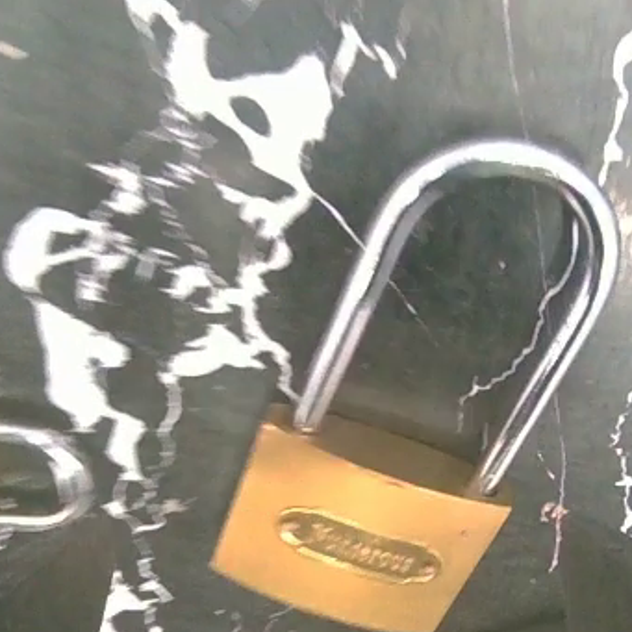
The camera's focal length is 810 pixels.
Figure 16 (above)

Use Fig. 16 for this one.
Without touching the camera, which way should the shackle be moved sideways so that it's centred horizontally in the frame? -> left
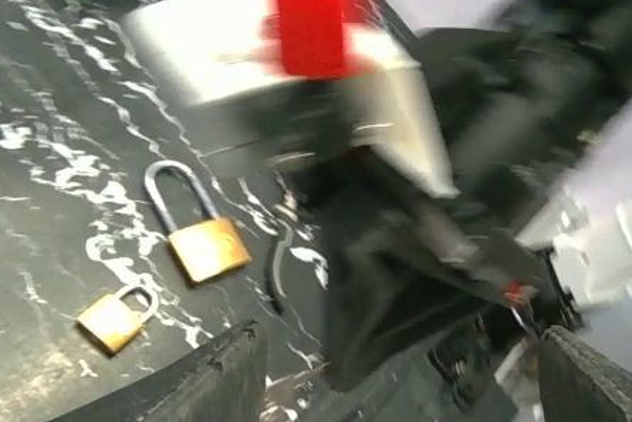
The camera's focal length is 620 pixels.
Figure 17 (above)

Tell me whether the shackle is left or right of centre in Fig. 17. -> left
